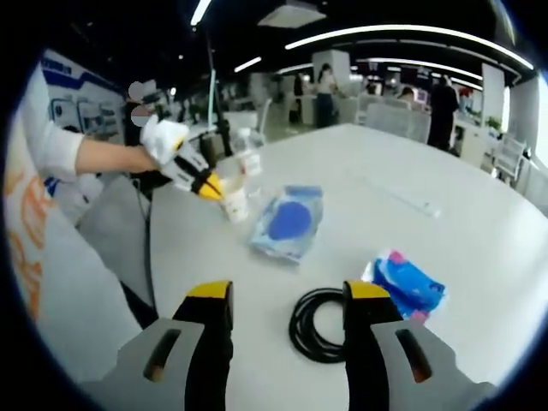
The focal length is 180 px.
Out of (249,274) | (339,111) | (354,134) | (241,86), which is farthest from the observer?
(241,86)

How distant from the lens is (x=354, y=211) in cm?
37.8

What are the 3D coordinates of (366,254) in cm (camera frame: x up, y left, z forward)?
(-9.4, -14.3, 28.1)

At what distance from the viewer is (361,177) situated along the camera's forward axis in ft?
1.62

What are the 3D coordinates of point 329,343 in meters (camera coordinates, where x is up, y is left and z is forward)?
(-0.176, -0.055, 0.166)

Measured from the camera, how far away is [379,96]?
2.18 m

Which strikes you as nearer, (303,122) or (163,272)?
(163,272)

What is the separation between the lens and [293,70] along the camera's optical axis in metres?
3.86

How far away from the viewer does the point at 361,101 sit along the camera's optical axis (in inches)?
98.33

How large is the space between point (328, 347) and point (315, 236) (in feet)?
0.66

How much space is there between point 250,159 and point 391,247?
35.4 cm

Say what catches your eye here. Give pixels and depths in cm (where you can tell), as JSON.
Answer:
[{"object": "cup", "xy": [232, 199], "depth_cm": 35.5}, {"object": "cable coil", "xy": [318, 325]}, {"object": "bottle", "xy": [248, 160], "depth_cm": 41.1}, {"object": "blue wrapper", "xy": [408, 286], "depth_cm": 19.8}, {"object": "desk", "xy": [479, 231]}]

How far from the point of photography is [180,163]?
0.984ft

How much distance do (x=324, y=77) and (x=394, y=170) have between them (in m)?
3.35

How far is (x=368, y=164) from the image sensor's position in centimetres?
55.9

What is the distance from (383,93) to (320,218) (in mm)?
3524

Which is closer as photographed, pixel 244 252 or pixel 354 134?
pixel 244 252

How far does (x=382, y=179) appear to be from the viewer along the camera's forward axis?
475mm
